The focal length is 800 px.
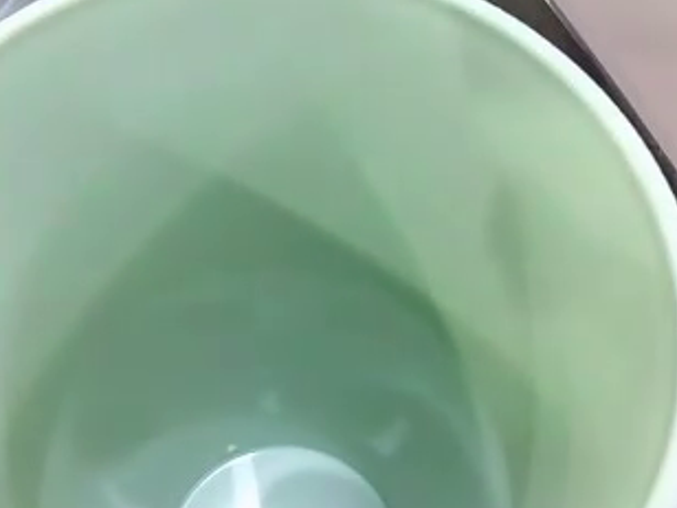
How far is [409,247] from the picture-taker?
13.4 centimetres

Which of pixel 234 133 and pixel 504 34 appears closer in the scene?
pixel 504 34

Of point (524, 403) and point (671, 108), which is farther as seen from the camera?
point (671, 108)

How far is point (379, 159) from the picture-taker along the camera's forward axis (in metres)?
0.125

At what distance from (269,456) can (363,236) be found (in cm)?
6.5

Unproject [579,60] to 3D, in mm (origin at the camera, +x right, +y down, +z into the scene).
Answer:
(91, -72, 286)

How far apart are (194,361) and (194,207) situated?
37 millimetres

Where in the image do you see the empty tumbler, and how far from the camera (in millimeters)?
(275, 394), 166 millimeters

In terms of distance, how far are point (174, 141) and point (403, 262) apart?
0.143 feet

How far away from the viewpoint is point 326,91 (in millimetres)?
120

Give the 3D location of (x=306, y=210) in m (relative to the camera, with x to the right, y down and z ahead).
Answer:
(-0.005, -0.007, 0.135)

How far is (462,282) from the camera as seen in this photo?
0.131 metres

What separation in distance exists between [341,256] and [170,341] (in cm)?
3.7

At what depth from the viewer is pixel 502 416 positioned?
5.29 inches

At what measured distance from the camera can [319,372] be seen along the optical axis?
6.35 inches

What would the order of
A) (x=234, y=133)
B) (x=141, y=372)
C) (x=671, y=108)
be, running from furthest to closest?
(x=671, y=108)
(x=141, y=372)
(x=234, y=133)

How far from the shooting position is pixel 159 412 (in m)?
0.156

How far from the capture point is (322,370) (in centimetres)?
16.1
